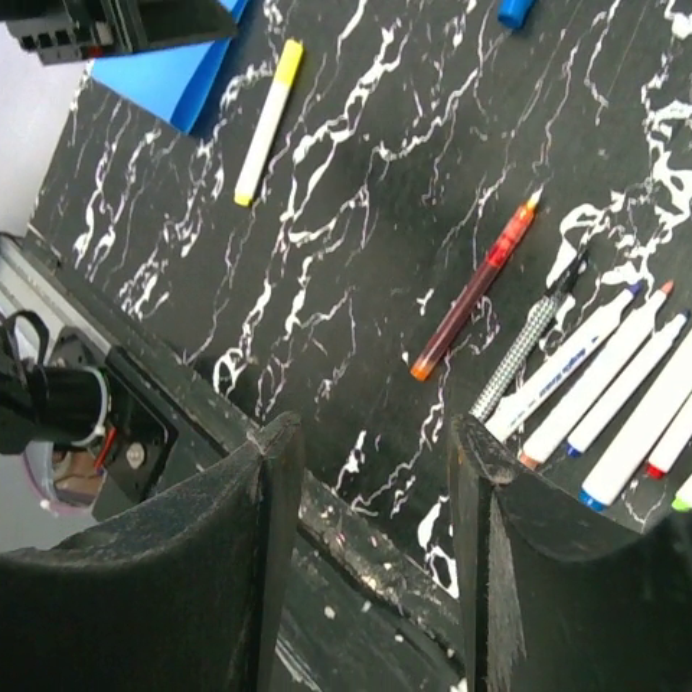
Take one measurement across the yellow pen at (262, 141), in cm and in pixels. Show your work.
Real span ≈ 12.6 cm
Opposite edges: (241, 204), (297, 39)
Span in the image = √((297 − 241)² + (204 − 39)²) = 174 px
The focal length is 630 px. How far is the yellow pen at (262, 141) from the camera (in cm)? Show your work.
Depth = focal length × real span / span in the image = 630 × 12.6 / 174 = 45.6 cm
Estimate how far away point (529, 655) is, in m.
0.060
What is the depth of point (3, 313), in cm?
66.8
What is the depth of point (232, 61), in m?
0.502
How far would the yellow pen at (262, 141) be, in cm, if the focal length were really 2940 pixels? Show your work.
Depth = focal length × real span / span in the image = 2940 × 12.6 / 174 = 212.9 cm
